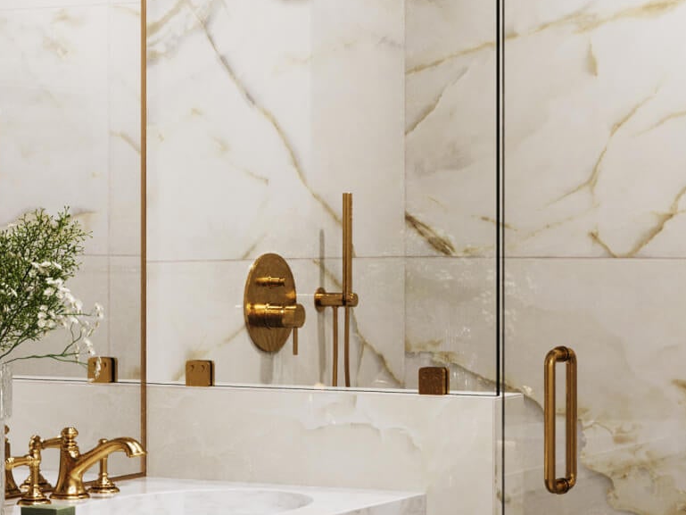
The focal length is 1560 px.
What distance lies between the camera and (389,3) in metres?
3.29

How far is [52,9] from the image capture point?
294 cm

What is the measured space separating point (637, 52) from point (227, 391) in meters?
1.11

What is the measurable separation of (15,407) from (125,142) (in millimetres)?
575

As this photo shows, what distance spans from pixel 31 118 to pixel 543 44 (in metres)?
1.12

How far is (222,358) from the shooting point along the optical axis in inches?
124

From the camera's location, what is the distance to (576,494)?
10.4 ft

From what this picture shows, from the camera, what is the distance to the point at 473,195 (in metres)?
3.18

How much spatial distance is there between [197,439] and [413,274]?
0.54 metres

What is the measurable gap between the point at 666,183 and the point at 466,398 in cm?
70

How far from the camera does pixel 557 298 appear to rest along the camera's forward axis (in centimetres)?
322

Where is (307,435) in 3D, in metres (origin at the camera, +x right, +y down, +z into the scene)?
(-0.07, 0.34, 3.02)

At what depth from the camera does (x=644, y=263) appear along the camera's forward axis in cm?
321

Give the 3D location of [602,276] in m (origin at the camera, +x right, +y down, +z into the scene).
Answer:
(0.54, 0.04, 3.23)

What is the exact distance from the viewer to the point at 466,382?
292cm

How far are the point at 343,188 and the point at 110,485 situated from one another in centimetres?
77

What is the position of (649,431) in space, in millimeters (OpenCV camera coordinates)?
(629, 357, 3165)

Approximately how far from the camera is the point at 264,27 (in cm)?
323
